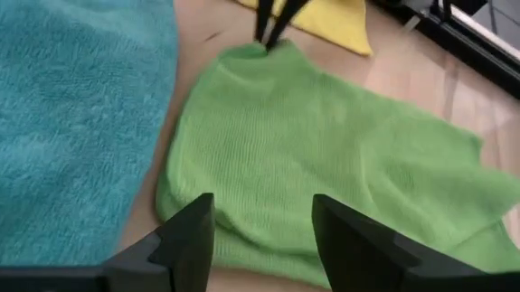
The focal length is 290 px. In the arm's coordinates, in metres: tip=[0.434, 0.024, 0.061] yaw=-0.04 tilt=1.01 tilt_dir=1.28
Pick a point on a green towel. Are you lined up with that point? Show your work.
Green towel: at (321, 163)
Going straight down, the gripper lands at: (208, 258)
Offset right in the picture ≈ 0.083 m
Offset up in the picture ≈ 0.078 m
Picture right, in the arm's axes = (cos(yaw), sin(yaw)) = (cos(-0.04), sin(-0.04)) = (0.999, -0.040)
Picture up, in the arm's axes = (-sin(yaw), cos(yaw)) = (0.040, 0.999)
Move = offset right × picture right + offset up × picture up = 0.083 × (0.999, -0.040) + 0.078 × (0.040, 0.999) = (0.086, 0.075) m
Target = tip + move = (0.434, 0.024) + (0.086, 0.075) = (0.520, 0.099) m
Distance to move = √(0.086² + 0.075²) = 0.114 m
Lined up (within 0.02 m)? 0.114 ≥ 0.02, so no
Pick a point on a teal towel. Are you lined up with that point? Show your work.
Teal towel: at (51, 127)
Going straight down, the gripper lands at: (208, 258)
Offset right in the picture ≈ -0.088 m
Offset up in the picture ≈ 0.045 m
Picture right, in the arm's axes = (cos(yaw), sin(yaw)) = (cos(-0.04), sin(-0.04)) = (0.999, -0.040)
Picture up, in the arm's axes = (-sin(yaw), cos(yaw)) = (0.040, 0.999)
Move = offset right × picture right + offset up × picture up = -0.088 × (0.999, -0.040) + 0.045 × (0.040, 0.999) = (-0.086, 0.048) m
Target = tip + move = (0.434, 0.024) + (-0.086, 0.048) = (0.348, 0.072) m
Distance to move = √((-0.086)² + 0.048²) = 0.098 m
Lined up (within 0.02 m)? 0.098 ≥ 0.02, so no
